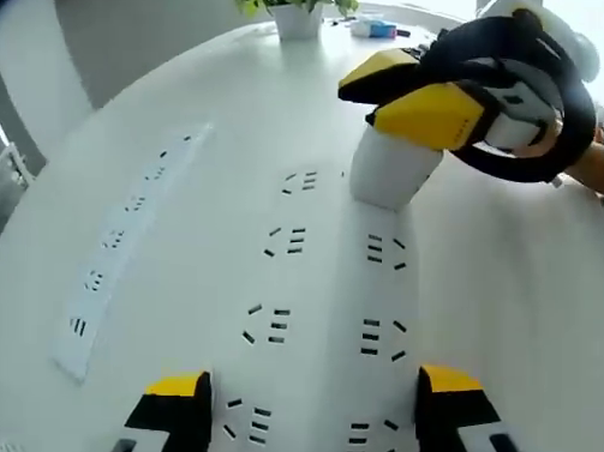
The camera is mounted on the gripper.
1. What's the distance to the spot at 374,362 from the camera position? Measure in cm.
9.1 cm
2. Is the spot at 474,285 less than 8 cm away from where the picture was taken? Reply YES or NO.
NO
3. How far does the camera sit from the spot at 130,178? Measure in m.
0.244 m
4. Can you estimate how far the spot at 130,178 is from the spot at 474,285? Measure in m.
0.347 m
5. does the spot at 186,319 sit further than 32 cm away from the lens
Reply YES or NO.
NO
